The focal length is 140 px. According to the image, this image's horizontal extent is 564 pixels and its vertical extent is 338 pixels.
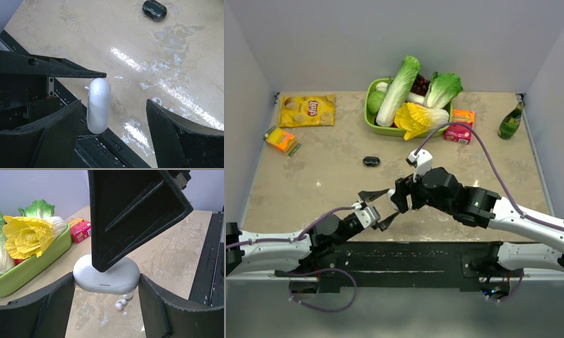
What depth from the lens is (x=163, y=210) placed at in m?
0.08

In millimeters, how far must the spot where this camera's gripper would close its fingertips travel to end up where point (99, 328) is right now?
191

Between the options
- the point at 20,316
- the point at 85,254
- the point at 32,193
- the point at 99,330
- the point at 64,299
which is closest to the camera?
the point at 20,316

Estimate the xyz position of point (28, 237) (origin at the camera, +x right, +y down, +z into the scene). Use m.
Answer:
(-0.243, -0.049, 0.384)

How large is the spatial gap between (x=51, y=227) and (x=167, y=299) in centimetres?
41.7

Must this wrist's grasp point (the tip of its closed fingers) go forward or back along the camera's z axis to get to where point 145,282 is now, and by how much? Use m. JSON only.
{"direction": "back", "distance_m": 0.028}

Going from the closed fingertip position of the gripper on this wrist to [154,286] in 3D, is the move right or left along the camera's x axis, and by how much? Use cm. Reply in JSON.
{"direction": "right", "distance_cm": 3.9}

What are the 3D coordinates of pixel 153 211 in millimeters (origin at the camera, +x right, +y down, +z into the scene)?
(25, -28, 86)

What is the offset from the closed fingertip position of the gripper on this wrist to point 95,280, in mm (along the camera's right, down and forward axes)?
(-10, -1, -20)

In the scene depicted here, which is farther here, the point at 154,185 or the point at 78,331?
the point at 78,331

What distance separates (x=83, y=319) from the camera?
30.7 cm

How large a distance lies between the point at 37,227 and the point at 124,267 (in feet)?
1.09

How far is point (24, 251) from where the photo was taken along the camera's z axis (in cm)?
38.9

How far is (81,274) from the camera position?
0.422ft

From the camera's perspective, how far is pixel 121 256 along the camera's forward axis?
4.16 inches

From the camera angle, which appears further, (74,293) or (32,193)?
(32,193)

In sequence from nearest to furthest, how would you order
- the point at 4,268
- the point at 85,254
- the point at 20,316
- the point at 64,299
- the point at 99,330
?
the point at 20,316 → the point at 64,299 → the point at 99,330 → the point at 4,268 → the point at 85,254

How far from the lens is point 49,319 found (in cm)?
8.8

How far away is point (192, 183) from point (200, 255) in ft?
1.12

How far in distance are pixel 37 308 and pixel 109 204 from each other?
7.4 centimetres

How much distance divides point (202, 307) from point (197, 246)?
15.80 inches

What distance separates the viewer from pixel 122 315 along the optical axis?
0.30 m

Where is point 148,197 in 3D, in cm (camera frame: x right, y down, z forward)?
(2.0, -3.4, 8.0)

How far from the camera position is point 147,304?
0.11 meters

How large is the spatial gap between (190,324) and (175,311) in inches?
0.45

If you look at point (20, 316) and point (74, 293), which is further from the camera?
point (74, 293)

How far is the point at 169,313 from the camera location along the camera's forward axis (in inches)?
2.72
